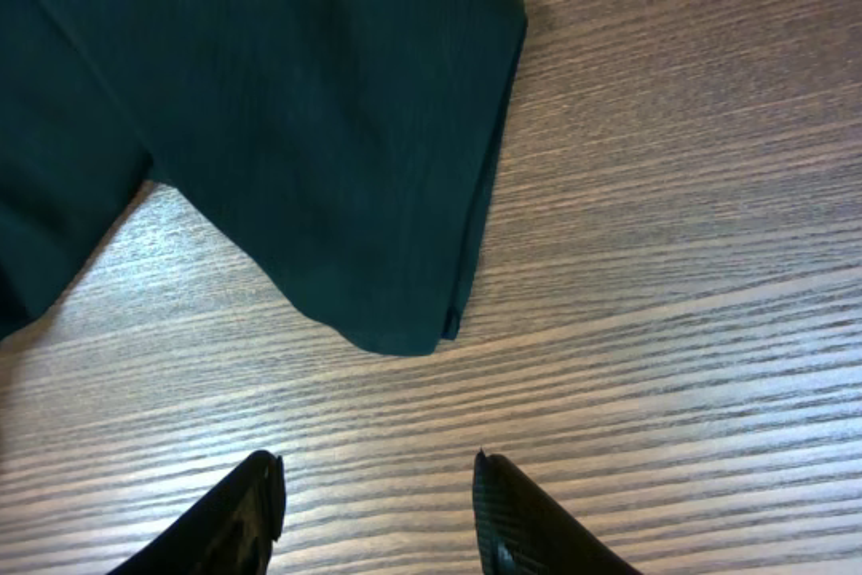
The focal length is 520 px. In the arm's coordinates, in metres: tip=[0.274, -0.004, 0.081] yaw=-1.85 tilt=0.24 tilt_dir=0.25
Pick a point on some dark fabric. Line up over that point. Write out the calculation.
Dark fabric: at (310, 109)
Going straight down, the gripper lands at: (410, 328)
Gap right in the picture ≈ -0.034 m
Gap up in the picture ≈ 0.074 m
Picture right, in the arm's axes = (cos(yaw), sin(yaw)) = (cos(-1.85), sin(-1.85)) = (-0.276, -0.961)
Picture up, in the arm's axes = (-sin(yaw), cos(yaw)) = (0.961, -0.276)
Move = gap right × picture right + gap up × picture up = -0.034 × (-0.276, -0.961) + 0.074 × (0.961, -0.276) = (0.080, 0.012) m
Target = tip + move = (0.274, -0.004) + (0.080, 0.012) = (0.354, 0.008) m
Length of the move = √(0.080² + 0.012²) = 0.081 m
Lined up to begin with (within 0.02 m)? 0.081 ≥ 0.02, so no
